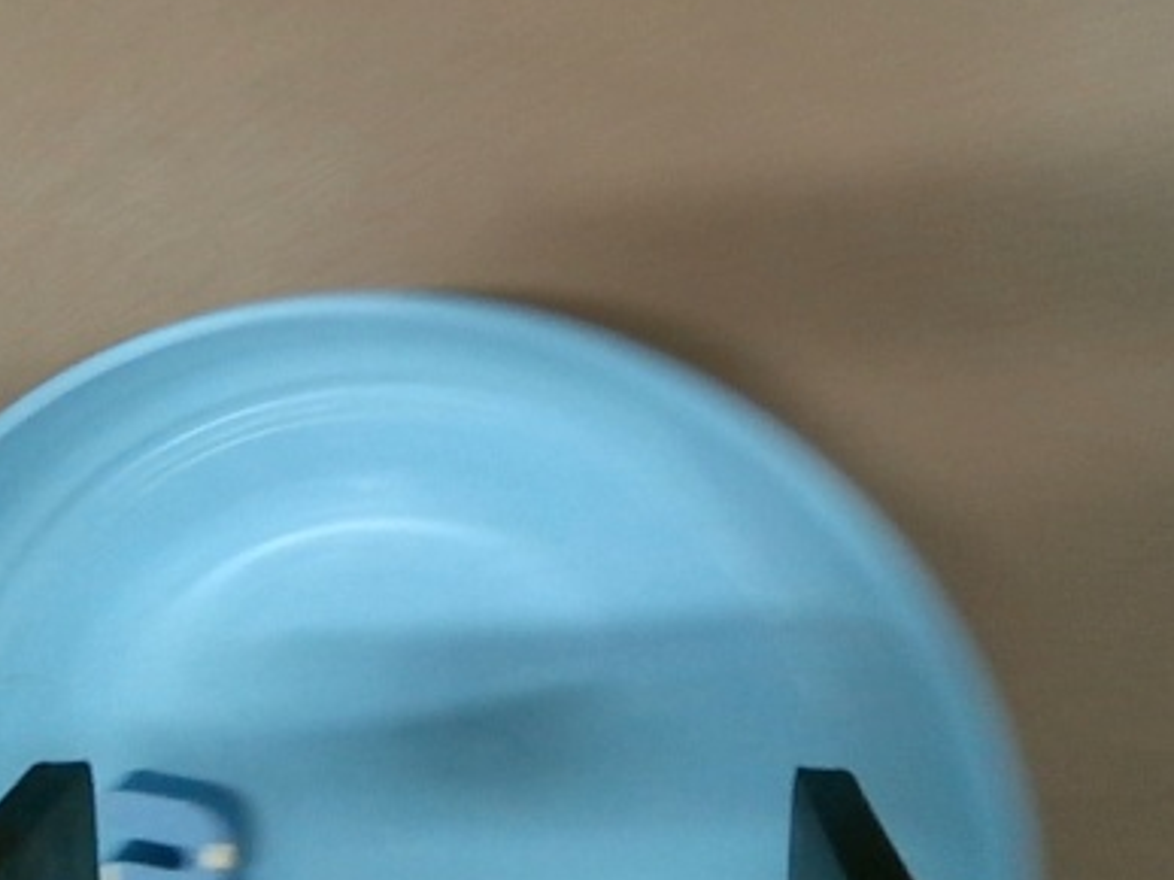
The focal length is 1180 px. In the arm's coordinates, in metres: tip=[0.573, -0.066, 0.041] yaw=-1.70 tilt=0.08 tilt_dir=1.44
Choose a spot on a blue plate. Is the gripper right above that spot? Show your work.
Blue plate: at (441, 605)
Going straight down, the gripper lands at: (476, 725)
Gap right in the picture ≈ -0.005 m
Gap up in the picture ≈ 0.022 m
Picture right, in the arm's axes = (cos(yaw), sin(yaw)) = (cos(-1.70), sin(-1.70)) = (-0.129, -0.992)
Picture up, in the arm's axes = (-sin(yaw), cos(yaw)) = (0.992, -0.129)
Move = gap right × picture right + gap up × picture up = -0.005 × (-0.129, -0.992) + 0.022 × (0.992, -0.129) = (0.022, 0.002) m
Target = tip + move = (0.573, -0.066) + (0.022, 0.002) = (0.595, -0.064) m
Length of the move = √(0.022² + 0.002²) = 0.022 m
Lined up (within 0.02 m)? 0.022 ≥ 0.02, so no
